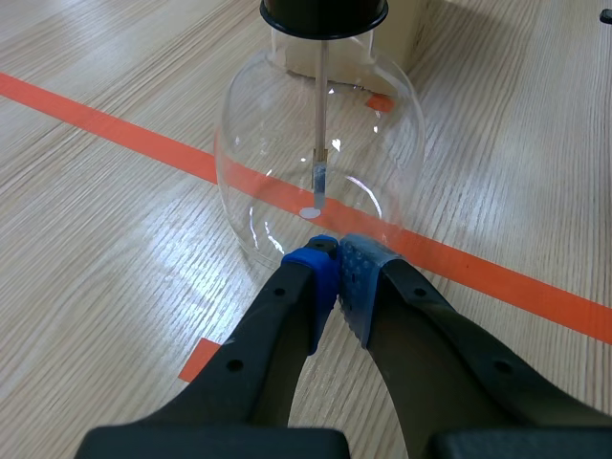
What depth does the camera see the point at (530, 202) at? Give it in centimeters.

Looks like 22cm.

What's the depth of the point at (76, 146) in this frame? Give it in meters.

Maybe 0.24m.

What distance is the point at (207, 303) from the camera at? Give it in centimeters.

The camera is 18cm from the point at (207, 303).

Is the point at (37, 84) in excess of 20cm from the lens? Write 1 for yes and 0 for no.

1

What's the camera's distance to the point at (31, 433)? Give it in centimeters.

15cm or so.

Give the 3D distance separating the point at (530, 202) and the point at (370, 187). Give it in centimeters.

That's roughly 9cm.

